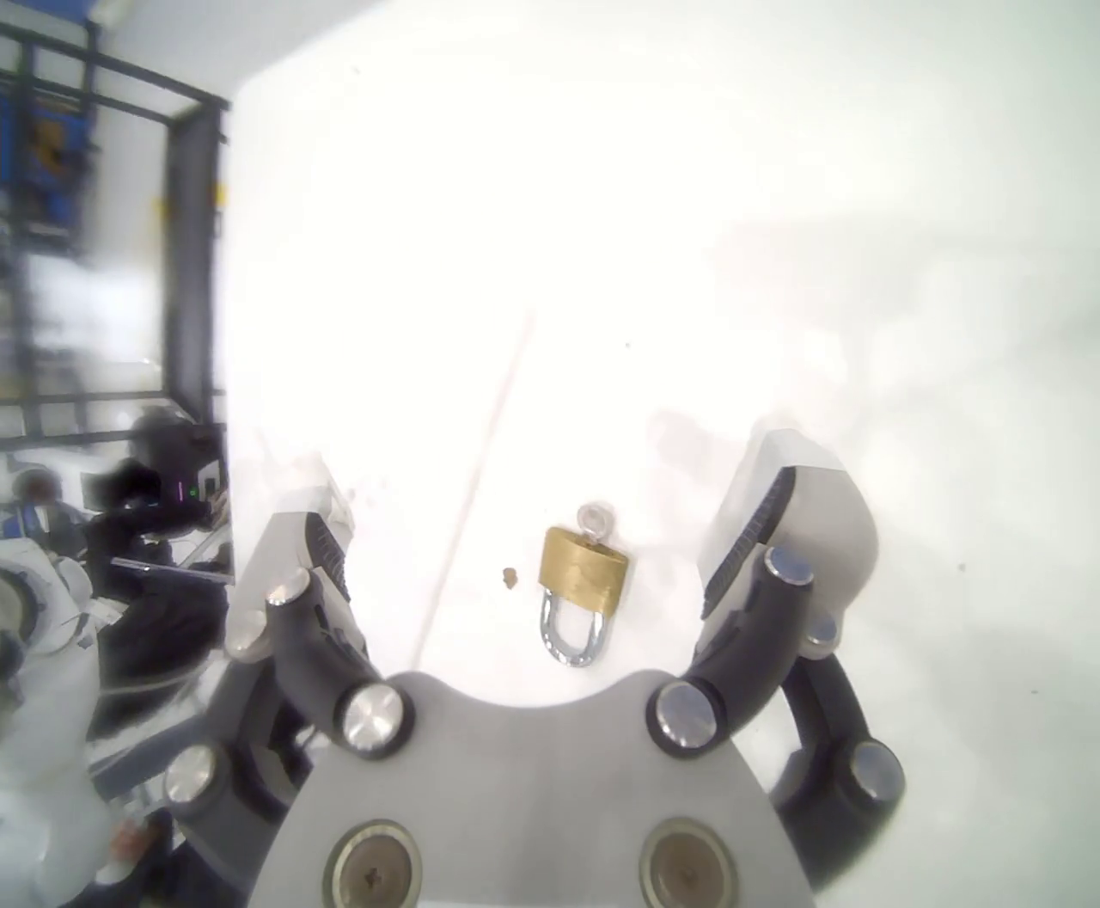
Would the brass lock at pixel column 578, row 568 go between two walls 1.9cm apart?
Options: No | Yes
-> No
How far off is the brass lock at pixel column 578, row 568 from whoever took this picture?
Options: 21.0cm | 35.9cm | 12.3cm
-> 21.0cm
